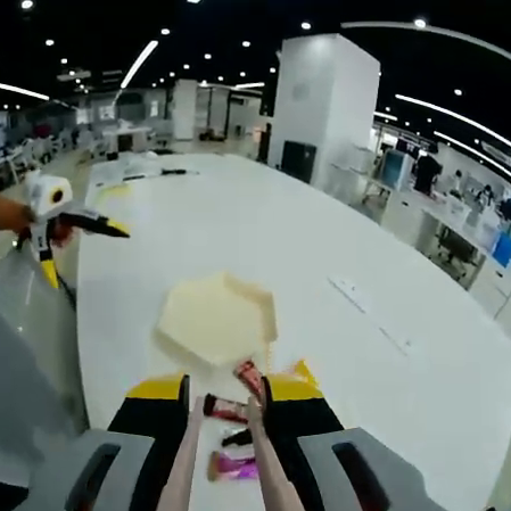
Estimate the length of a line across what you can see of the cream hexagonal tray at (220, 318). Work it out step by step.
Actual size ≈ 20.5 cm
Edge pixels: (168, 297), (272, 342)
Size in pixels = sqrt((272 - 168)^2 + (342 - 297)^2) = 113 px
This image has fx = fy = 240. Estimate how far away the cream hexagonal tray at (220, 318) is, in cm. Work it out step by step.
Depth = focal length * actual size / size in pixels = 240 * 20.5 / 113 = 43.5 cm
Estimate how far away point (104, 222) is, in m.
0.38
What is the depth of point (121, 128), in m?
4.72
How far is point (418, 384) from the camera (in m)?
0.33
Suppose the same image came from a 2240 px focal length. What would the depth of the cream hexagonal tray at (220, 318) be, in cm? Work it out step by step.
Depth = focal length * actual size / size in pixels = 2240 * 20.5 / 113 = 406.4 cm
